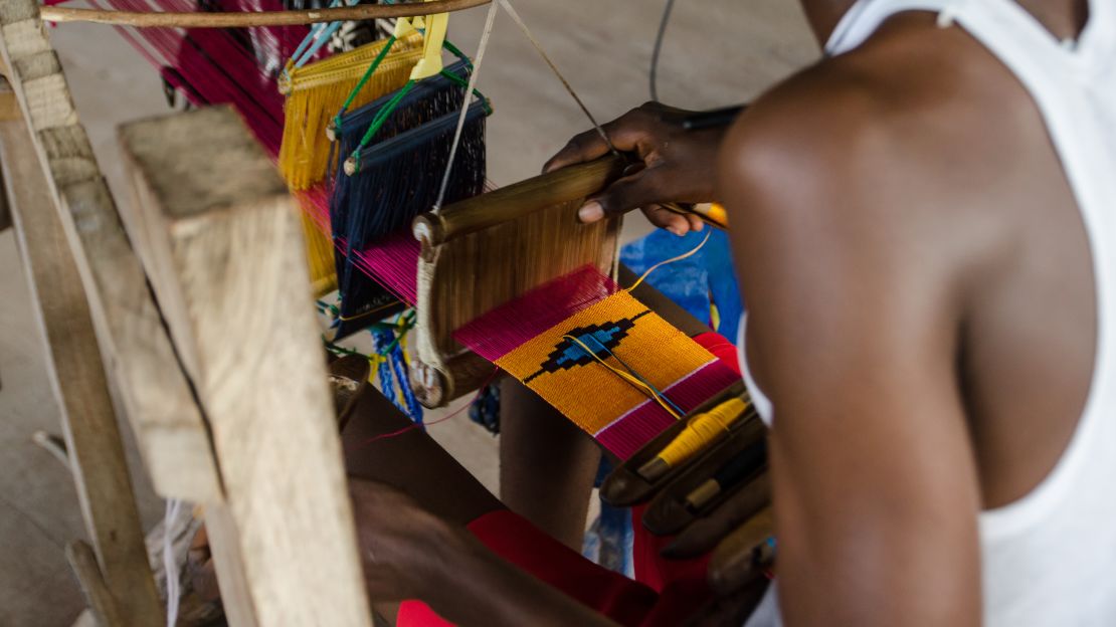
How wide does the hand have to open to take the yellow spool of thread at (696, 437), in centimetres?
1.5 centimetres
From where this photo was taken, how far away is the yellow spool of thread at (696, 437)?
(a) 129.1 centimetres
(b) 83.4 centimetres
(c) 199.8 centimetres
(b) 83.4 centimetres
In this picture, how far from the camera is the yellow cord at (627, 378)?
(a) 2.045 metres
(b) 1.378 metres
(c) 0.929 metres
(c) 0.929 metres
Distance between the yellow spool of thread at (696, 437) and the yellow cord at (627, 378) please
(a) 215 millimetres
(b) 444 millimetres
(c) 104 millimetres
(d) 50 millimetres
(c) 104 millimetres
